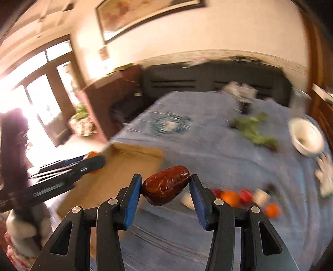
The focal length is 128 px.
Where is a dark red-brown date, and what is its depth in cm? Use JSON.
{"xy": [165, 188], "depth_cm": 11.0}
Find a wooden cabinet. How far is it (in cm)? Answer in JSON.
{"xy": [108, 98], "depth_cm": 142.9}
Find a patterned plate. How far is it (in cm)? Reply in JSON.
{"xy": [171, 123], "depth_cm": 48.4}
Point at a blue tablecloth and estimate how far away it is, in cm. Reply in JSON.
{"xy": [208, 150], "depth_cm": 34.0}
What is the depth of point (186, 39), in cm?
116.0
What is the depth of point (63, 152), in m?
2.024
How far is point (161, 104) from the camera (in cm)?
62.8
